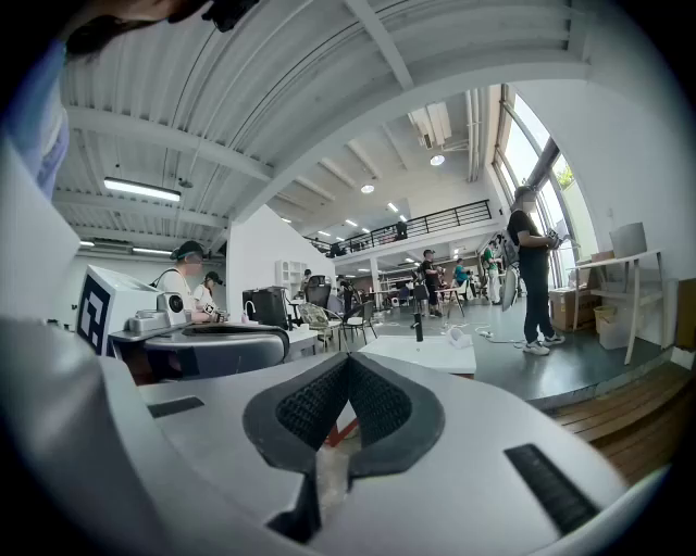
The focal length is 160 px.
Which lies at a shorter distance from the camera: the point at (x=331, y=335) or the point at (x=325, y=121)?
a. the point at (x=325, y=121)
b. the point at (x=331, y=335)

a

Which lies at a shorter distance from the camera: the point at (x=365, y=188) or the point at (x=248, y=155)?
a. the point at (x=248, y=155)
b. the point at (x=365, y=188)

a

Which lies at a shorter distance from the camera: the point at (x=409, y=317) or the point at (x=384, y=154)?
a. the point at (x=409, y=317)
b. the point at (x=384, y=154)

a

